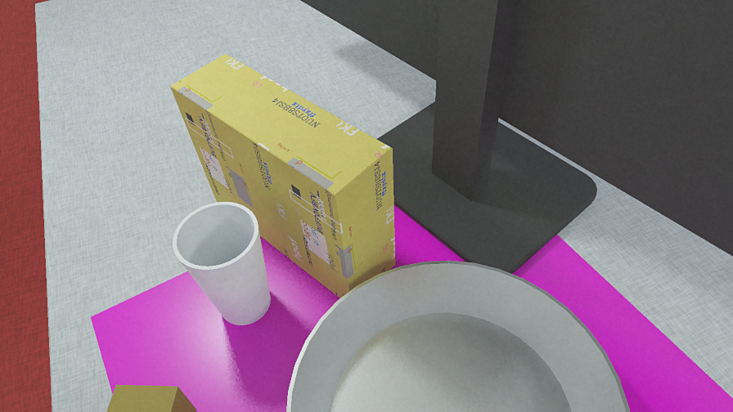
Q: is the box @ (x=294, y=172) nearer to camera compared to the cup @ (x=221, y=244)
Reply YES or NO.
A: YES
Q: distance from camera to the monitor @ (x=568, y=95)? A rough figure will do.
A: around 418 mm
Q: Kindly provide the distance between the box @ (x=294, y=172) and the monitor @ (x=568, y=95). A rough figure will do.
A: around 218 mm
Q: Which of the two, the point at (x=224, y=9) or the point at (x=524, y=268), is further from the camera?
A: the point at (x=224, y=9)
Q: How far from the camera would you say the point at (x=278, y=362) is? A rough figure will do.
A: around 460 mm
